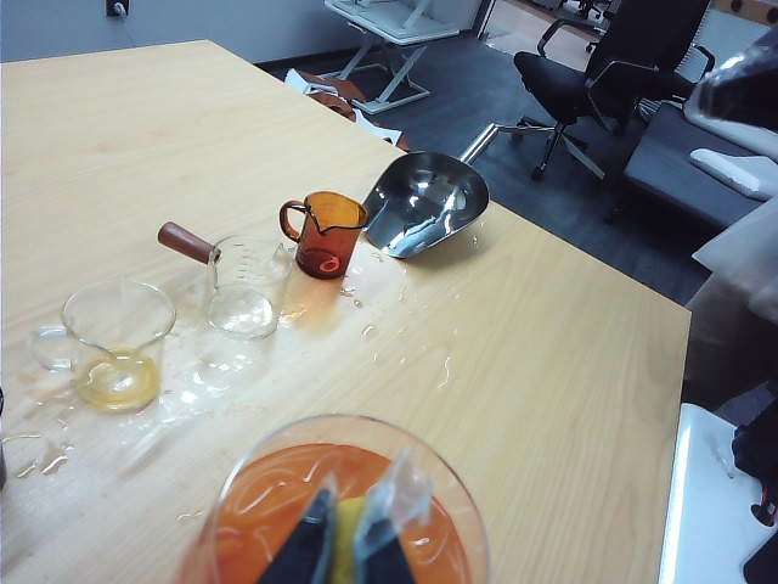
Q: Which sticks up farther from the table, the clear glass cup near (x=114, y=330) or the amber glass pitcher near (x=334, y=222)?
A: the amber glass pitcher
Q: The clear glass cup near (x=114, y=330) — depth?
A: 383 mm
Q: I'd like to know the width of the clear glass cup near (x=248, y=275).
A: 64 mm
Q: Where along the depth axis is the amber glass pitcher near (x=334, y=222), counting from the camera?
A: 507 mm
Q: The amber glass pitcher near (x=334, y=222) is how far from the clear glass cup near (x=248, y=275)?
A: 92 mm
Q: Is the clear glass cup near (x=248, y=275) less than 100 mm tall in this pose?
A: yes
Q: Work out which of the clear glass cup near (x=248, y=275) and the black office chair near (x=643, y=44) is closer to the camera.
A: the clear glass cup
